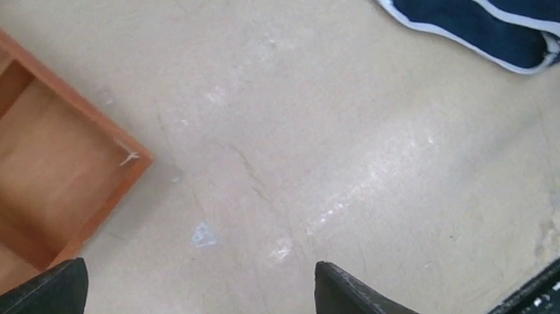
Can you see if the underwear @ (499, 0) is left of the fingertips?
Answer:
nope
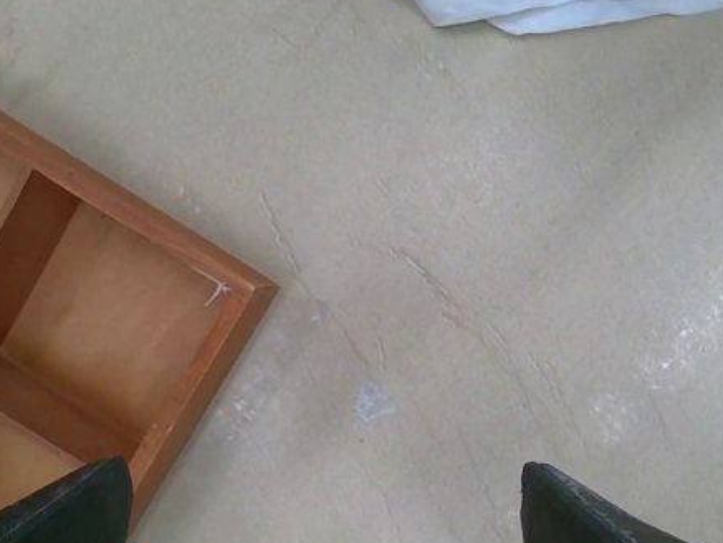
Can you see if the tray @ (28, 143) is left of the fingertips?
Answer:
yep
